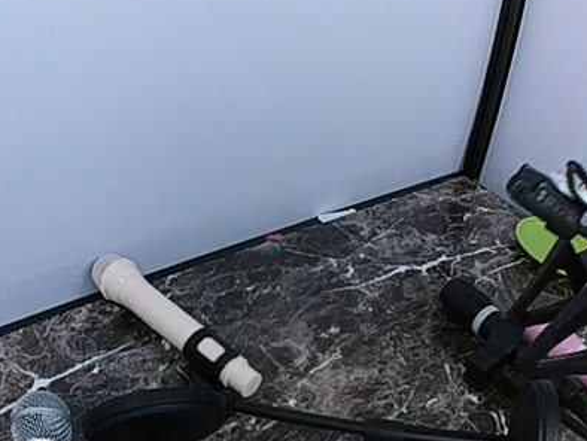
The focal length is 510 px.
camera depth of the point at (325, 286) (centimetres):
59.7
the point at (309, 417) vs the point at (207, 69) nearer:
point at (309, 417)
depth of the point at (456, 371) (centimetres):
49.8
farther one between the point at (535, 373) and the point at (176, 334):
point at (176, 334)
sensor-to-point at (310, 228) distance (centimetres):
69.7
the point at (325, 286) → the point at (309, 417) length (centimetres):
21.0
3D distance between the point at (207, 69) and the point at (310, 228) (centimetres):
26.8
